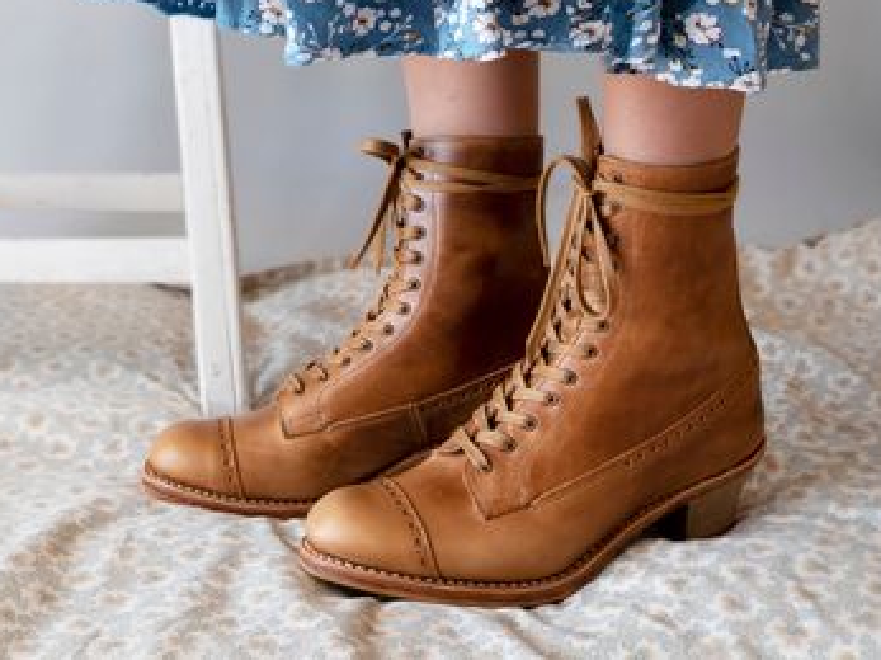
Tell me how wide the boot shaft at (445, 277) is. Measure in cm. 10.3 centimeters
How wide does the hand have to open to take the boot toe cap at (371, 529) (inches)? 2.5 inches
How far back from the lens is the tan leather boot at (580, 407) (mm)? 1283 millimeters
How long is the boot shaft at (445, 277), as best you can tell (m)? 0.181 meters
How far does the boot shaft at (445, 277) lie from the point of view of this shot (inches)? 54.3 inches
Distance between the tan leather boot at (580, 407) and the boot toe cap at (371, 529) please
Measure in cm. 12.7 centimeters
